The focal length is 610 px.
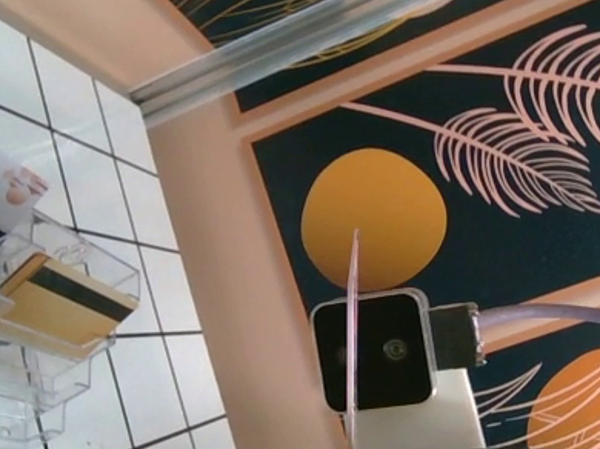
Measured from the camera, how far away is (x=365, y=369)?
22.0 centimetres

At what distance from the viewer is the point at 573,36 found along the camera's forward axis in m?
0.714

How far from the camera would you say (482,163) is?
0.721 metres

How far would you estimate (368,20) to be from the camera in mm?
779

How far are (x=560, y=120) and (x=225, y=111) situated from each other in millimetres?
423

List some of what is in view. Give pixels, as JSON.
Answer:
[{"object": "thin card", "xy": [353, 342]}]

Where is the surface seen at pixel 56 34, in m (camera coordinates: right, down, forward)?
(-0.252, -0.196, 0.661)

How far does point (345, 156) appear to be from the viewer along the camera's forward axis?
0.772 m

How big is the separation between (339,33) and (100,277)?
1.446 ft

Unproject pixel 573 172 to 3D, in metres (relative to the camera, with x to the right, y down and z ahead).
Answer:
(0.316, -0.060, 0.688)

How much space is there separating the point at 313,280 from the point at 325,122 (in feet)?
0.665

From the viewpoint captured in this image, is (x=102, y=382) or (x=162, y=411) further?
(x=162, y=411)

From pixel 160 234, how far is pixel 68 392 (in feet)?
0.912

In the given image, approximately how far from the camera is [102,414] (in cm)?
49.2

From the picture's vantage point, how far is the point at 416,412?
219mm

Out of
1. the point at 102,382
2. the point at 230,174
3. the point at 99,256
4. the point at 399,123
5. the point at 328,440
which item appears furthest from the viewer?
the point at 230,174

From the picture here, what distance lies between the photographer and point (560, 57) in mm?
714

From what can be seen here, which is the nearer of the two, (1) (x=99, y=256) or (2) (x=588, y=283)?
(1) (x=99, y=256)
